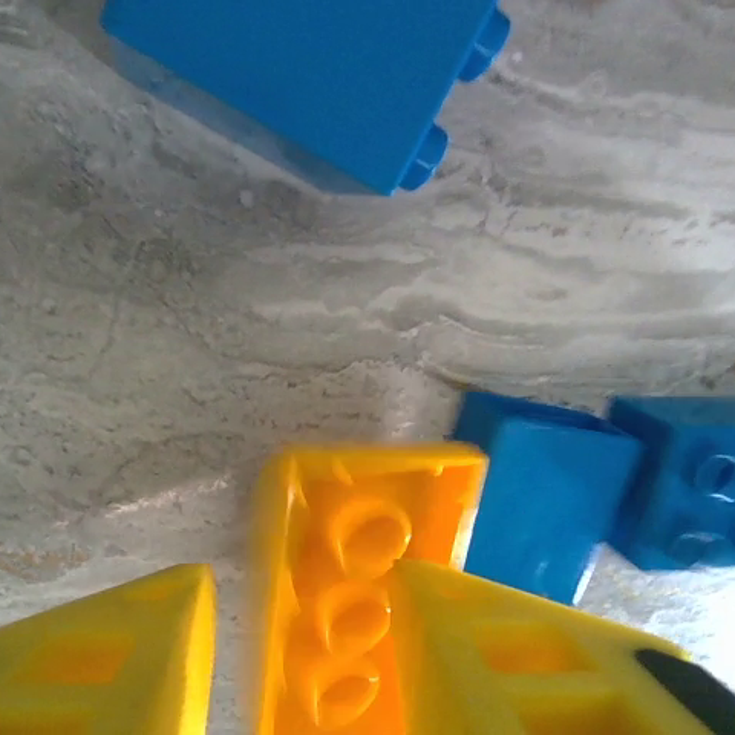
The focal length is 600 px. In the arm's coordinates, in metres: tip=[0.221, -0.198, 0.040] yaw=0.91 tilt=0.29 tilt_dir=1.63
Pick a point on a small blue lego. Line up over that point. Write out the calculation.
Small blue lego: at (697, 506)
Where the gripper would land: (286, 558)
Gap right in the picture ≈ 0.081 m
Gap up in the picture ≈ 0.001 m
Picture right, in the arm's axes = (cos(yaw), sin(yaw)) = (cos(0.91), sin(0.91)) = (0.614, 0.790)
Picture up, in the arm's axes = (-sin(yaw), cos(yaw)) = (-0.790, 0.614)
Move = gap right × picture right + gap up × picture up = 0.081 × (0.614, 0.790) + 0.001 × (-0.790, 0.614) = (0.049, 0.065) m
Target = tip + move = (0.221, -0.198) + (0.049, 0.065) = (0.270, -0.133) m
Length of the move = √(0.049² + 0.065²) = 0.081 m
Lined up before the move (within 0.02 m)? 0.081 ≥ 0.02, so no
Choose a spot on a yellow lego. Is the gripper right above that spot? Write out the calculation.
Yellow lego: at (342, 512)
Where the gripper would land: (286, 558)
Gap right in the picture ≈ 0.008 m
Gap up in the picture ≈ 0.009 m
Picture right, in the arm's axes = (cos(yaw), sin(yaw)) = (cos(0.91), sin(0.91)) = (0.614, 0.790)
Picture up, in the arm's axes = (-sin(yaw), cos(yaw)) = (-0.790, 0.614)
Move = gap right × picture right + gap up × picture up = 0.008 × (0.614, 0.790) + 0.009 × (-0.790, 0.614) = (-0.002, 0.012) m
Target = tip + move = (0.221, -0.198) + (-0.002, 0.012) = (0.219, -0.186) m
Length of the move = √((-0.002)² + 0.012²) = 0.012 m
Lined up (within 0.02 m)? 0.012 < 0.02, so yes
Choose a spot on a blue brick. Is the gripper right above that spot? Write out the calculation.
Blue brick: at (349, 80)
Where the gripper would land: (286, 558)
Gap right in the picture ≈ 0.005 m
Gap up in the picture ≈ 0.072 m
Picture right, in the arm's axes = (cos(yaw), sin(yaw)) = (cos(0.91), sin(0.91)) = (0.614, 0.790)
Picture up, in the arm's axes = (-sin(yaw), cos(yaw)) = (-0.790, 0.614)
Move = gap right × picture right + gap up × picture up = 0.005 × (0.614, 0.790) + 0.072 × (-0.790, 0.614) = (-0.054, 0.048) m
Target = tip + move = (0.221, -0.198) + (-0.054, 0.048) = (0.167, -0.150) m
Length of the move = √((-0.054)² + 0.048²) = 0.072 m
Lined up (within 0.02 m)? 0.072 ≥ 0.02, so no
